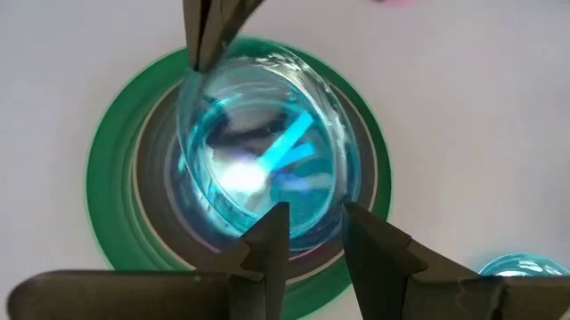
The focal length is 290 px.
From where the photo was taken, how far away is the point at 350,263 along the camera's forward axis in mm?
94

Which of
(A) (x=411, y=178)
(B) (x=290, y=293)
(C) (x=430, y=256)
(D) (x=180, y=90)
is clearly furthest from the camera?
(A) (x=411, y=178)

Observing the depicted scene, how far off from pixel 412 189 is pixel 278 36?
0.720 feet

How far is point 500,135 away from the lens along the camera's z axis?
335 millimetres

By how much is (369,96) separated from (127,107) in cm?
23.9

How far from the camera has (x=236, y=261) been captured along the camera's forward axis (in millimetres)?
61

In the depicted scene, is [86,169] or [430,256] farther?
[86,169]

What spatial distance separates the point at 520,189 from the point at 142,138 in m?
0.390

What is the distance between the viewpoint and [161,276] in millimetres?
35

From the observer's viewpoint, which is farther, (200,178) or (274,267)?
(200,178)

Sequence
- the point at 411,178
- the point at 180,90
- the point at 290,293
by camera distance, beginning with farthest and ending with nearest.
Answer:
1. the point at 411,178
2. the point at 180,90
3. the point at 290,293

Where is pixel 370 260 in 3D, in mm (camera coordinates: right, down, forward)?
(22, 26, 77)

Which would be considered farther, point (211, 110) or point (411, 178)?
point (411, 178)

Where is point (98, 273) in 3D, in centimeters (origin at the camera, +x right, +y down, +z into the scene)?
(-2.3, 1.4, 3.5)

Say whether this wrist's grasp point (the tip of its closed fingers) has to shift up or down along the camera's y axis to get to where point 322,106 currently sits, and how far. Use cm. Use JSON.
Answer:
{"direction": "up", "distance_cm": 7.1}

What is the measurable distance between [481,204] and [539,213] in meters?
0.072

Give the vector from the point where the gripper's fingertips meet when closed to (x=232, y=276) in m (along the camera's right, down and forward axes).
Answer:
(-0.017, -0.005, -0.073)

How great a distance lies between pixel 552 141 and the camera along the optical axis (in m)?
0.345

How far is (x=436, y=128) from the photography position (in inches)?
12.69

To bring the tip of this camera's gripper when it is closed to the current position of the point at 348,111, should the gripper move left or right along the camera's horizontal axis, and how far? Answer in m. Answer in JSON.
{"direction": "right", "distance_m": 0.047}

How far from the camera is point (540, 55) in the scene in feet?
1.259

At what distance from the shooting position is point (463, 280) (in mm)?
43

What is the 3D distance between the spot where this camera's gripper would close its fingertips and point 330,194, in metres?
0.140

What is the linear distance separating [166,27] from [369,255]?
12.44 inches

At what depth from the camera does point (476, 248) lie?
289 mm

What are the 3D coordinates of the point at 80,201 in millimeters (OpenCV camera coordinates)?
(-173, 32, 239)

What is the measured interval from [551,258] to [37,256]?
0.480 metres
